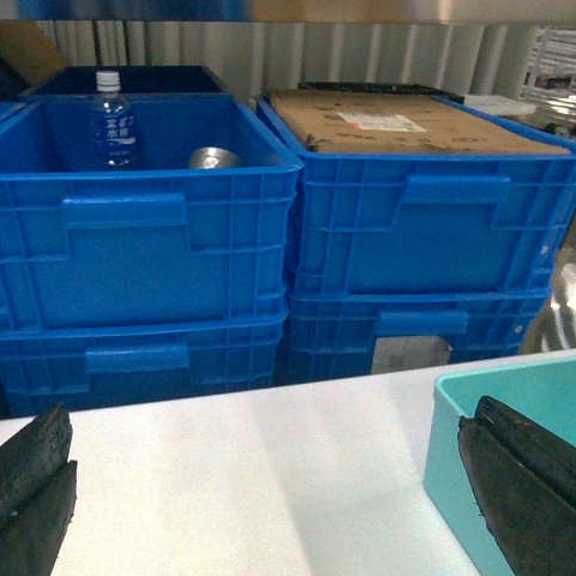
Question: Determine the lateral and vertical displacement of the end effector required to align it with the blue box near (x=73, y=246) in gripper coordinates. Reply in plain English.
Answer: The alignment correction needed for the blue box near (x=73, y=246) in the gripper frame is 5.8 in to the left and 4.3 in down.

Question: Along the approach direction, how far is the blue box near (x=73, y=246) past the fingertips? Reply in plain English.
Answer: For the fingertips to be even with the blue box near (x=73, y=246), the arm must advance 12.8 in.

